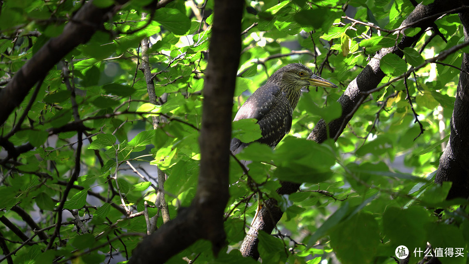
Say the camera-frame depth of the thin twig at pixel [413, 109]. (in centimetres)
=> Maybe 96.4cm.
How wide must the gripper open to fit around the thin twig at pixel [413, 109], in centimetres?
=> roughly 0.5cm
